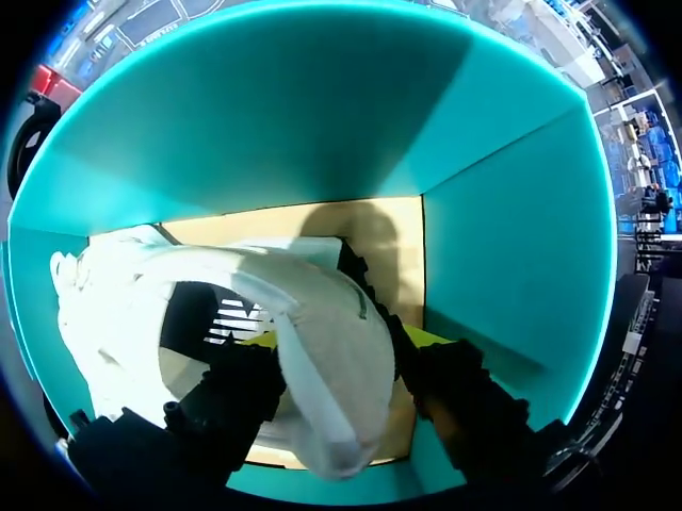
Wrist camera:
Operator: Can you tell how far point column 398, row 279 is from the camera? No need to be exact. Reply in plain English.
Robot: It's about 16 centimeters away.
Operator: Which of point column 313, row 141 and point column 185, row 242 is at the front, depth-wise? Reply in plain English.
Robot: Going with point column 313, row 141.
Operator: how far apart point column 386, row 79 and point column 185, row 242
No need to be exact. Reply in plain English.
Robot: Approximately 17 centimeters.
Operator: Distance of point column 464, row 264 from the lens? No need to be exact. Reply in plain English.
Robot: The depth is 11 centimeters.
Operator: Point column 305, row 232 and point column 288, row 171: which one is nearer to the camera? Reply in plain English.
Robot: It's point column 288, row 171.
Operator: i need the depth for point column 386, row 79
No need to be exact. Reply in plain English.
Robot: Looks like 4 centimeters.
